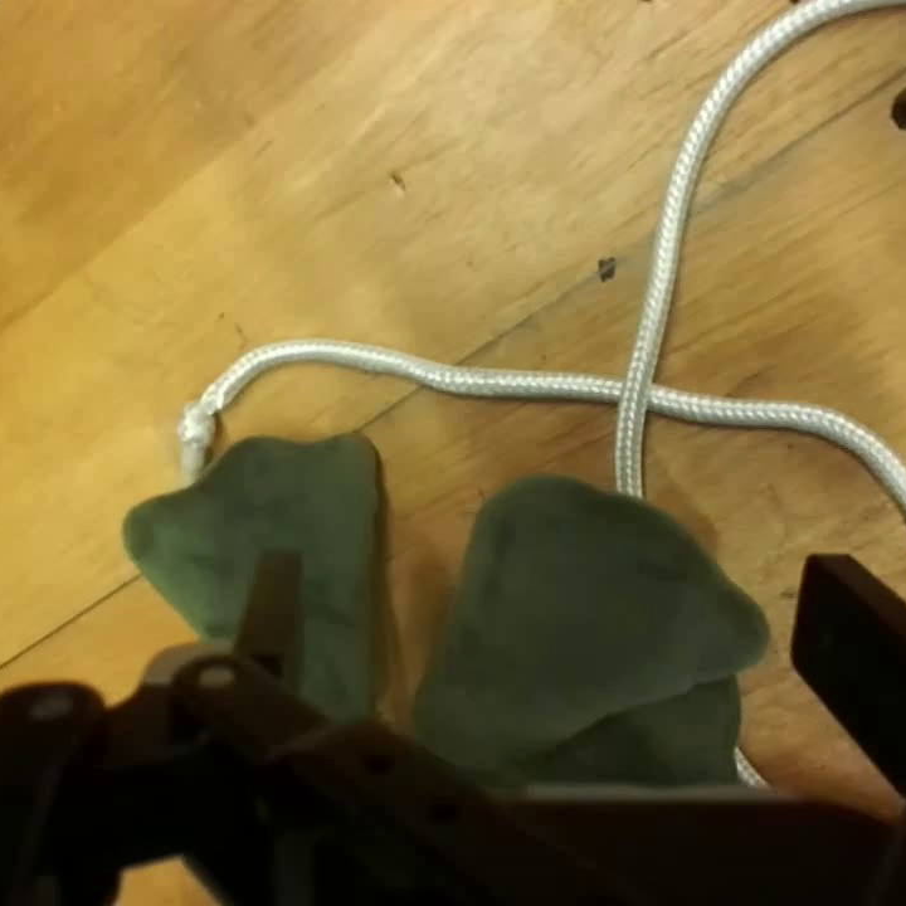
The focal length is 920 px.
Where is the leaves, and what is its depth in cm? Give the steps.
Pixel: (583, 617)
Opposite edges: (450, 606), (740, 701)
Size in pixels = √((740 − 450)² + (701 − 606)²) = 305 px
True size ≈ 6.8 cm
Distance from the camera = focal length × true size ÷ size in pixels = 920 × 6.8 ÷ 305 = 20.5 cm
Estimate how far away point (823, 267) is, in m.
0.203
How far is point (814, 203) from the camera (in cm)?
20.0
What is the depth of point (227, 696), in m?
0.111
